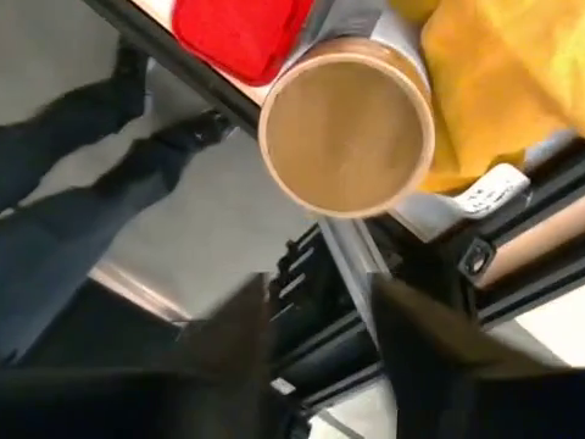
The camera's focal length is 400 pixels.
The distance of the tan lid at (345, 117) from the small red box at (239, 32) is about 6 cm.
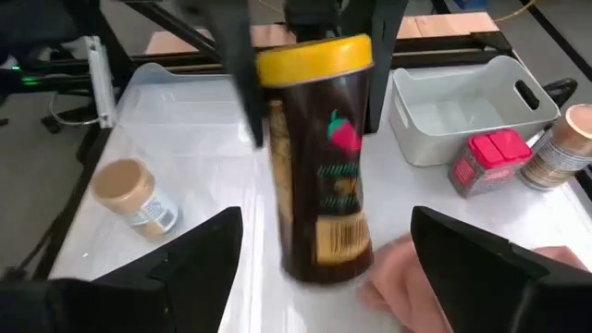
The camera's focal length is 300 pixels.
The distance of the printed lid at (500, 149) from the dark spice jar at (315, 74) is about 35 cm.
